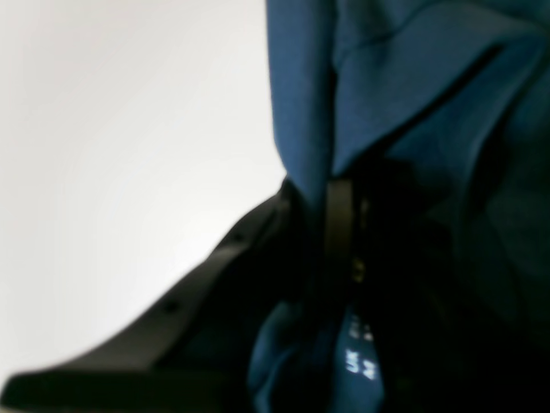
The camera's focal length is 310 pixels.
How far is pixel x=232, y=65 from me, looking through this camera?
About 15.1 centimetres.
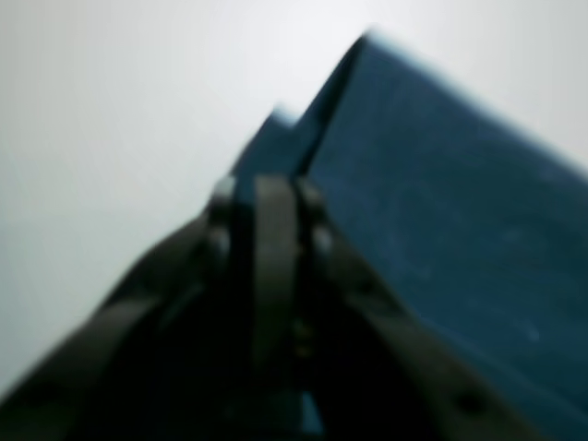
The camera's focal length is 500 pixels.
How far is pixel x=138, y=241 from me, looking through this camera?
About 14.6 centimetres.
